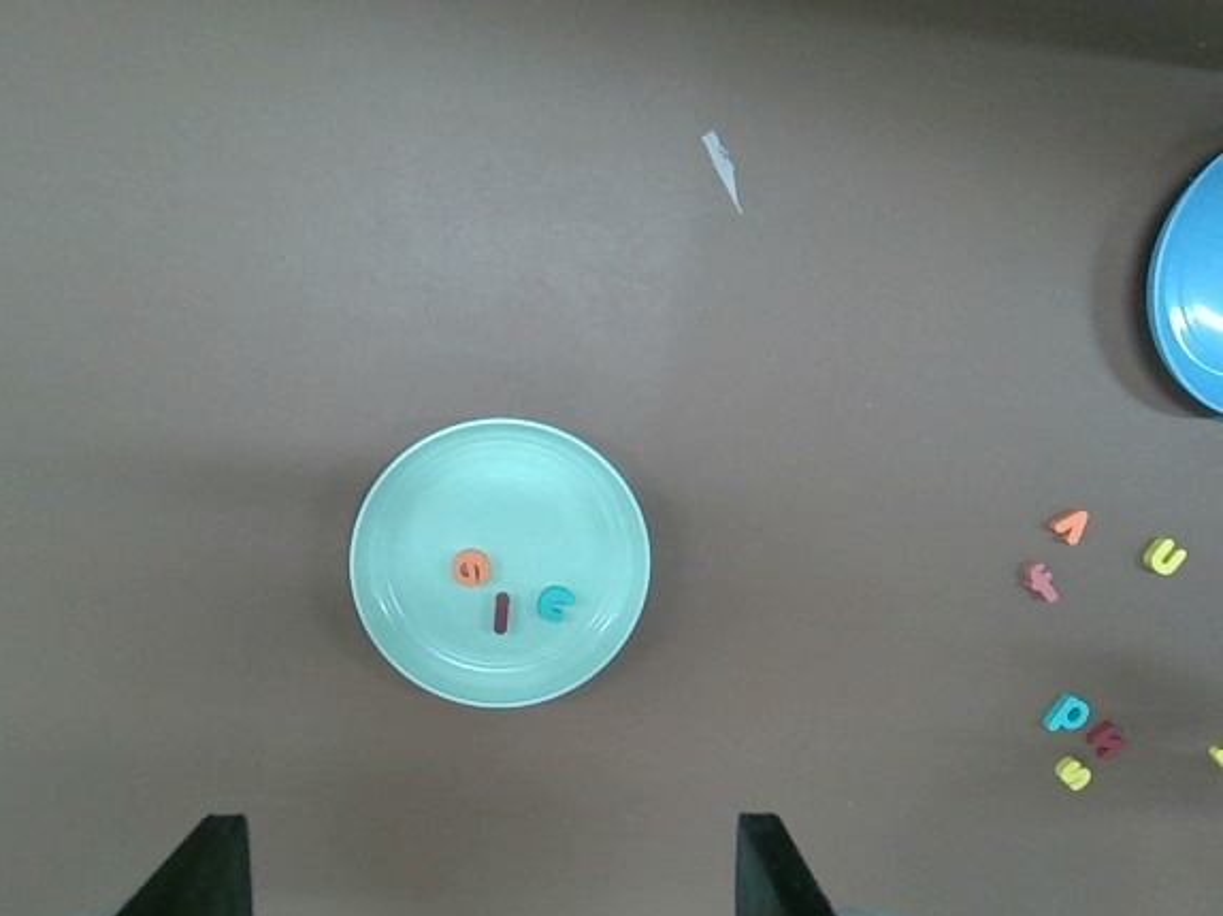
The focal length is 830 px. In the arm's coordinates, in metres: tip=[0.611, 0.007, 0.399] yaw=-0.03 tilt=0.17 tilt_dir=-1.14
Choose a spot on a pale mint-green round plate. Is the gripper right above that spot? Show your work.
Pale mint-green round plate: at (520, 491)
Going straight down, the gripper lands at: (487, 474)
Gap right in the picture ~ 0.022 m
Gap up in the picture ~ -0.012 m
Picture right, in the arm's axes = (cos(yaw), sin(yaw)) = (cos(-0.03), sin(-0.03)) = (1.000, -0.030)
Picture up, in the arm's axes = (-sin(yaw), cos(yaw)) = (0.030, 1.000)
Move = gap right * picture right + gap up * picture up = 0.022 * (1.000, -0.030) + (-0.012) * (0.030, 1.000) = (0.022, -0.013) m
New position = tip + move = (0.611, 0.007) + (0.022, -0.013) = (0.633, -0.006) m
Distance to move = sqrt(0.022**2 + (-0.013)**2) = 0.026 m
Lined up (within 0.02 m)? 0.026 >= 0.02, so no
